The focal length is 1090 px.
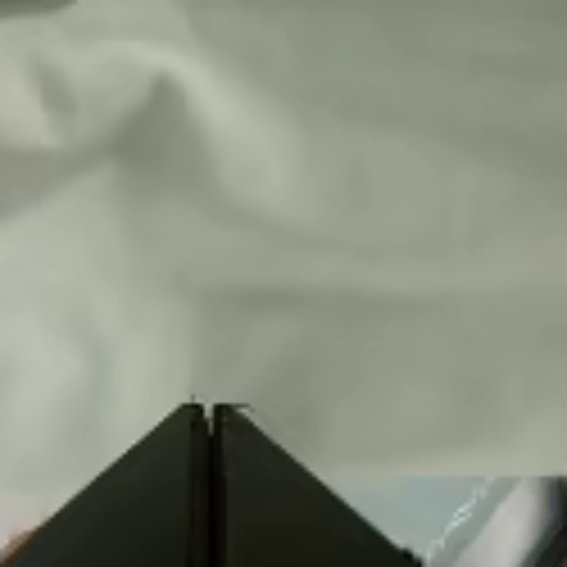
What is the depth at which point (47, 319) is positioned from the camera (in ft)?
0.79

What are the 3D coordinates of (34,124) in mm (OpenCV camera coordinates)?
(-54, -34, 231)

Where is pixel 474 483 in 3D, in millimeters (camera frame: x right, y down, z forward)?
(75, 79, 438)

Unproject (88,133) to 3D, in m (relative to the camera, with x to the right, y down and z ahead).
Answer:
(-0.043, -0.033, 0.241)

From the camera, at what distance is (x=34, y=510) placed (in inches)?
9.49

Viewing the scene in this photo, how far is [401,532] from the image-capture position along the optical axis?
1.282 feet

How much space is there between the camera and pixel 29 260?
237 millimetres

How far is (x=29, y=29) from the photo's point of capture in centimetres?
22.8

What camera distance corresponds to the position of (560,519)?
1.708 ft

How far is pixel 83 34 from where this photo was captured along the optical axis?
23.6 centimetres

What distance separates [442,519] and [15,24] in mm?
267

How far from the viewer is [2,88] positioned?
0.23 meters

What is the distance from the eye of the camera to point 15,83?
228 millimetres
